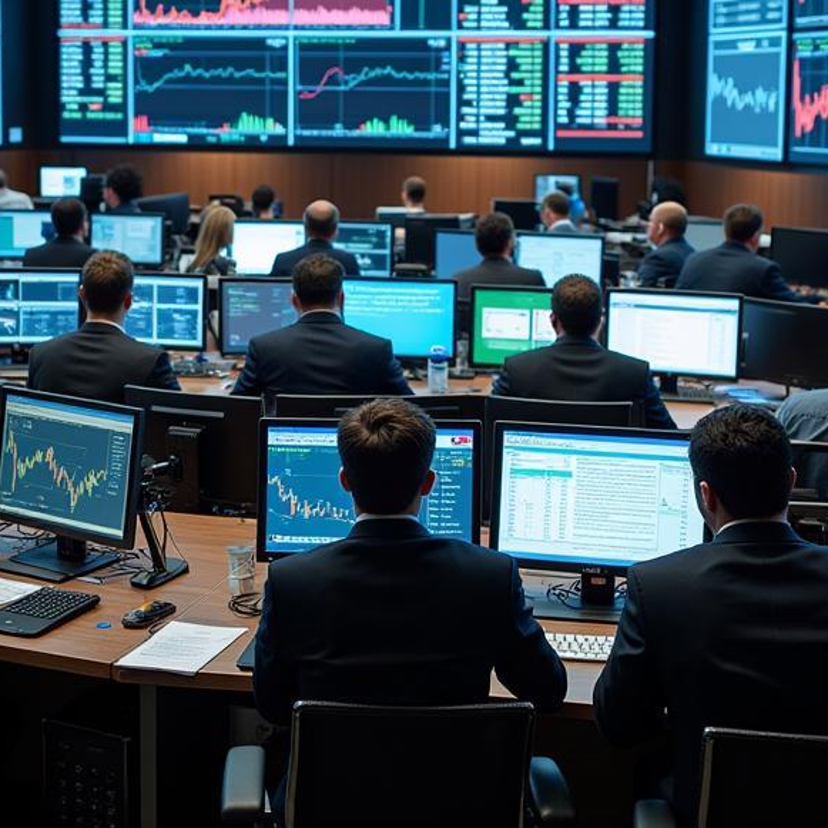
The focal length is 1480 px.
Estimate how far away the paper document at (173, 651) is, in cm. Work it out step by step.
Endpoints: (115, 664), (246, 629)
Real span ≈ 30.5 cm
Apparent span = sqrt((246 - 115)^2 + (664 - 629)^2) = 136 px
Depth = focal length * real span / apparent span = 1480 * 30.5 / 136 = 331.9 cm
